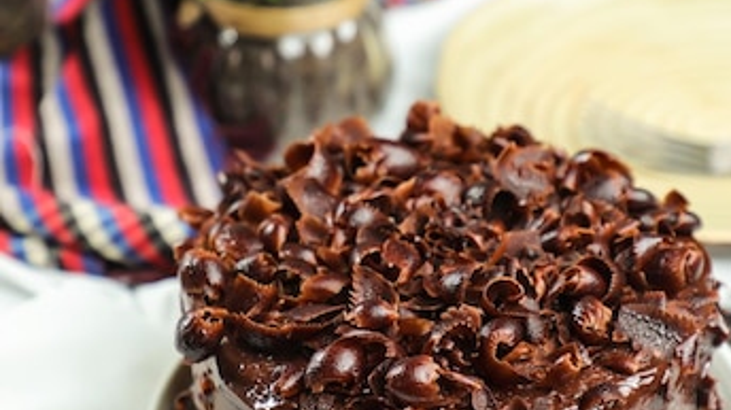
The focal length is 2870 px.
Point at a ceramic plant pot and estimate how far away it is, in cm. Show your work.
Location: (287, 58)
Opposite edges: (192, 81), (385, 37)
Size in pixels = √((385 - 192)² + (81 - 37)²) = 198 px
Real size ≈ 8.2 cm
Distance = focal length · real size / size in pixels = 2870 · 8.2 / 198 = 118.9 cm
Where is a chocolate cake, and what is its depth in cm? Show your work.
Location: (447, 370)
Opposite edges: (179, 340), (719, 404)
Size in pixels = √((719 - 179)² + (404 - 340)²) = 544 px
Real size ≈ 17.6 cm
Distance = focal length · real size / size in pixels = 2870 · 17.6 / 544 = 92.9 cm
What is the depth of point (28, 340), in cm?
104.3
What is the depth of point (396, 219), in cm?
97.4
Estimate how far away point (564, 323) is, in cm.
92.9
